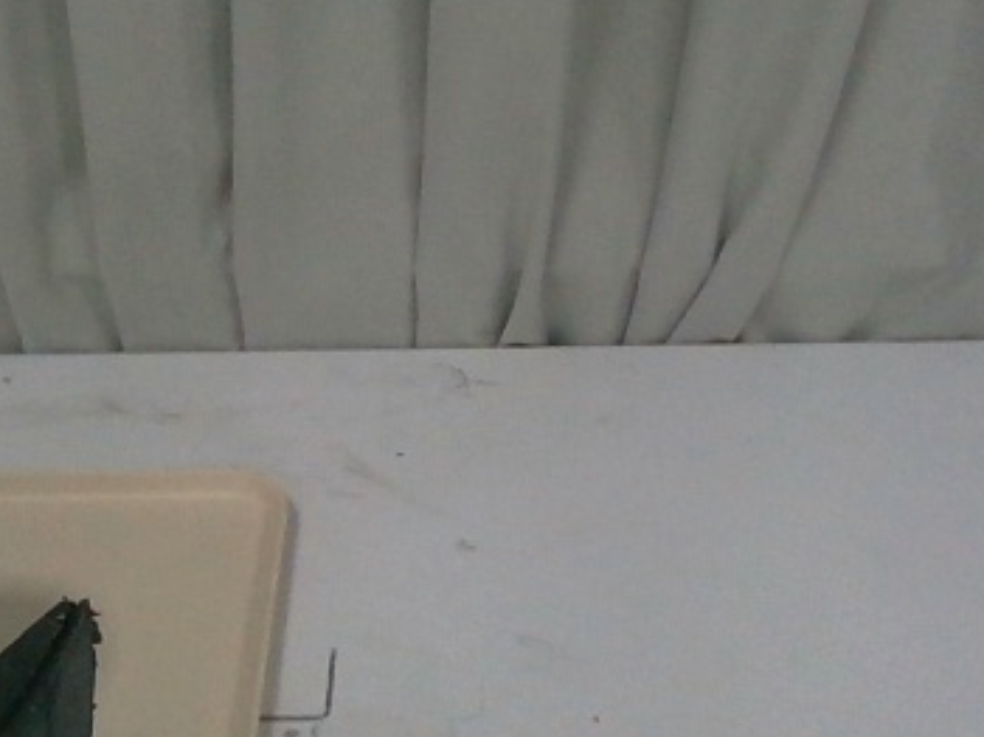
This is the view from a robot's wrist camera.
Operator: Find the left/right offset of the plate @ (178,628) relative to the tips of the gripper. Use a full sentence.
Robot: The left/right displacement of the plate @ (178,628) relative to the tool tip is 10.9 centimetres left.
Operator: Depth to the plate @ (178,628), please. Tell me briefly.
Robot: The plate @ (178,628) lies at roughly 46.7 centimetres from the camera.
Operator: How far is the plate @ (178,628) displaced vertically from the end effector's aim, in the end effector frame? Use a full sentence.
Robot: Viewed through the wrist-mounted camera, the plate @ (178,628) is displaced vertically from the gripper's boresight by 26.3 centimetres down.
